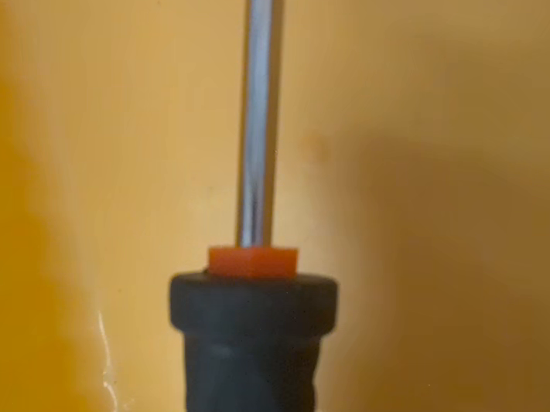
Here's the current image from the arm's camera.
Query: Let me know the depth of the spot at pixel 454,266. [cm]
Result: 10.4
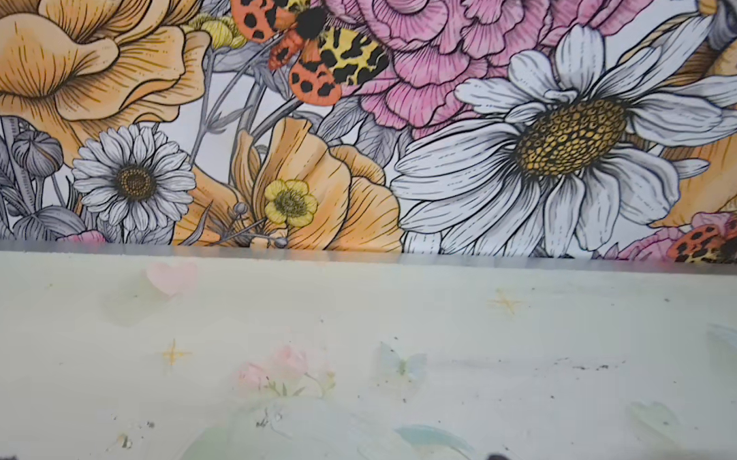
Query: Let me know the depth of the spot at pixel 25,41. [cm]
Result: 35.9
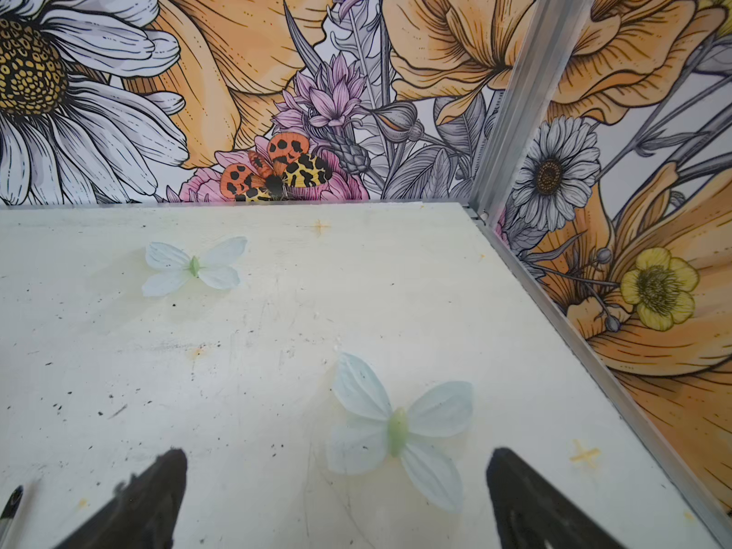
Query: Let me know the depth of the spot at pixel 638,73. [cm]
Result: 30.2
